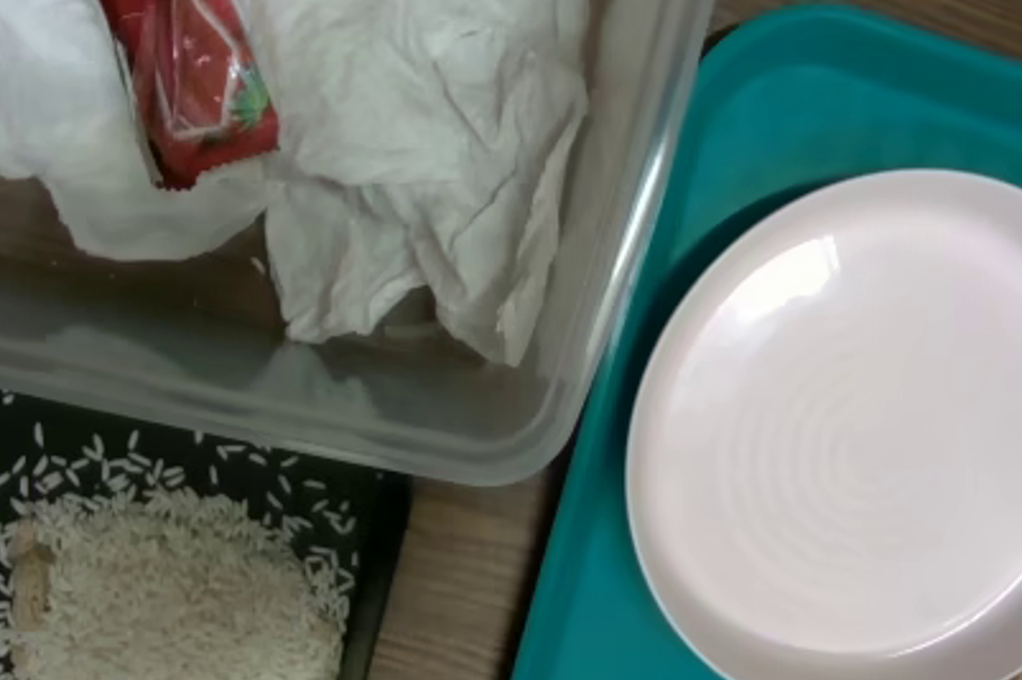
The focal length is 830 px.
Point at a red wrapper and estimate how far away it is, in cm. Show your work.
Pixel: (210, 120)
Endpoints: (130, 87), (249, 49)
Span in pixels = √((249 - 130)² + (87 - 49)²) = 125 px
Actual span ≈ 3.3 cm
Depth = focal length × actual span / span in pixels = 830 × 3.3 / 125 = 21.9 cm
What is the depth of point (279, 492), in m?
0.274
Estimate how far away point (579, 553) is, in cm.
28.9
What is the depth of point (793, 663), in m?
0.302
